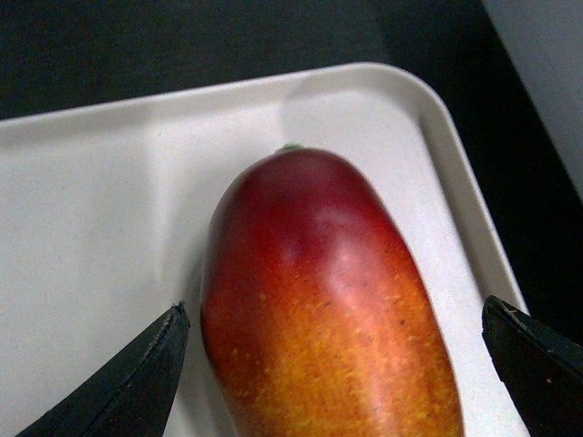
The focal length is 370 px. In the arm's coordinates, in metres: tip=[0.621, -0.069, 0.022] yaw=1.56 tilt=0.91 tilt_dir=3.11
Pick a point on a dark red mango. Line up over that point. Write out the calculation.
Dark red mango: pixel (323, 309)
Spot straight below the gripper: (332, 309)
Gap right in the picture ~ -0.004 m
Gap up in the picture ~ -0.003 m
Picture right, in the arm's axes = (cos(yaw), sin(yaw)) = (cos(1.56), sin(1.56)) = (0.011, 1.000)
Picture up, in the arm's axes = (-sin(yaw), cos(yaw)) = (-1.000, 0.011)
Move = gap right * picture right + gap up * picture up = -0.004 * (0.011, 1.000) + (-0.003) * (-1.000, 0.011) = (0.003, -0.004) m
New position = tip + move = (0.621, -0.069) + (0.003, -0.004) = (0.624, -0.073) m
Distance to move = sqrt(0.003**2 + (-0.004)**2) = 0.005 m
Already lined up (within 0.02 m)? 0.005 < 0.02, so yes
